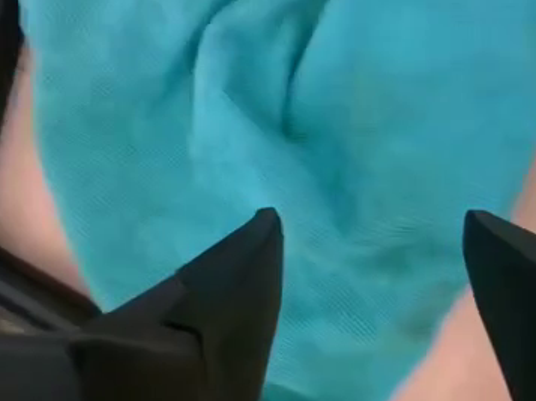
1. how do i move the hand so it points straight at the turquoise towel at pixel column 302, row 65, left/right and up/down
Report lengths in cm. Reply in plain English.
2.2 centimetres left and 2.5 centimetres up in the gripper's own frame.
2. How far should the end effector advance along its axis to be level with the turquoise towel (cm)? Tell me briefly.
8.7 centimetres.
